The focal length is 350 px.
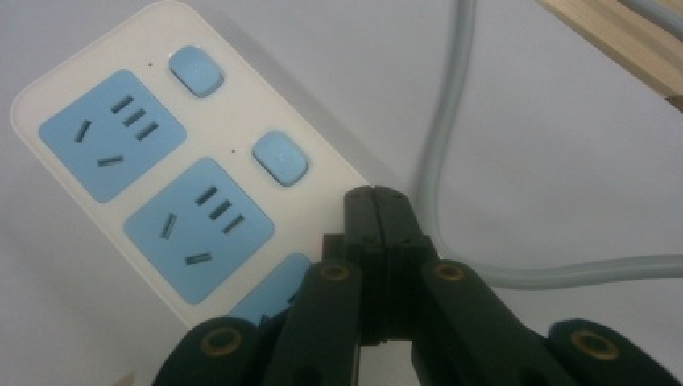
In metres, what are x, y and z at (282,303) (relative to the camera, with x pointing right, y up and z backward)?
(-0.018, -0.034, -0.106)

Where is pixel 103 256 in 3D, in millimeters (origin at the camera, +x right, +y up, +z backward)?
(-90, -24, -131)

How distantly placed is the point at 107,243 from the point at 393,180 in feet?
0.377

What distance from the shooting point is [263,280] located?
10.7cm

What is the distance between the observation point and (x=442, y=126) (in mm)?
154

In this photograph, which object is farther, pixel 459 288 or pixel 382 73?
pixel 382 73

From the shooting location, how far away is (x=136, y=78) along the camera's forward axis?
11.7 centimetres

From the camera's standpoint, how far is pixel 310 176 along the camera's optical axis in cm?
11.5

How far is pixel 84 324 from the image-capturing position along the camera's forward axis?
126 millimetres

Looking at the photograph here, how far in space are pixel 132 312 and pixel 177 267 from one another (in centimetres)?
4.2

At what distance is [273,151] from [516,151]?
0.110 metres

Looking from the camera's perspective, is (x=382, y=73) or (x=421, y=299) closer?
(x=421, y=299)

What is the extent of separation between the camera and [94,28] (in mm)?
151

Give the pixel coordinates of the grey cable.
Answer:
(435, 160)

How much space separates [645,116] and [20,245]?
0.275m

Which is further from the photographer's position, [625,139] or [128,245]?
[625,139]

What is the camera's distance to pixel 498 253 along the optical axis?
0.480 ft

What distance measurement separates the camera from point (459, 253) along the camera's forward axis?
145 millimetres
